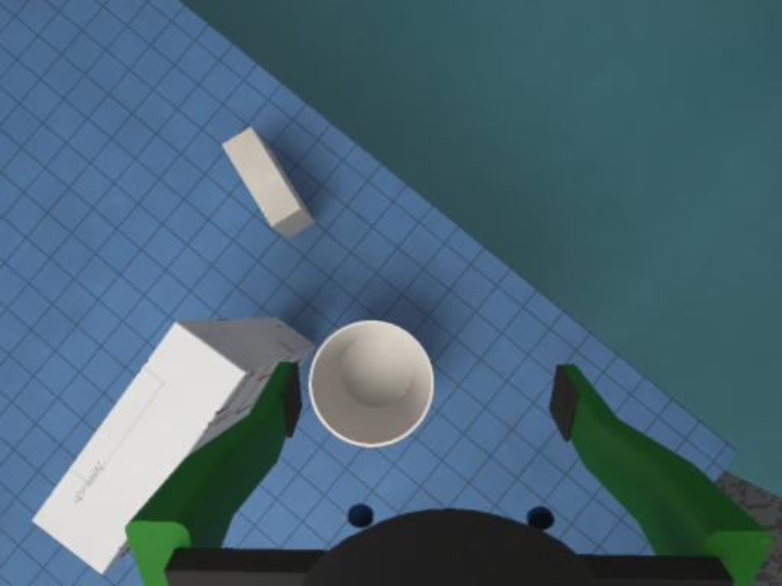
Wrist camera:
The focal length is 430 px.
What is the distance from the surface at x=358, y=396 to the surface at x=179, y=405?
~199 mm

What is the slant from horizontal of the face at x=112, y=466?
~0°

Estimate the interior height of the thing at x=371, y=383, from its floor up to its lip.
~71 mm

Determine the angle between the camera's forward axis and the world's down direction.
~3°

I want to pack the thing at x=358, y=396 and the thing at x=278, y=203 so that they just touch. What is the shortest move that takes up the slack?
~104 mm

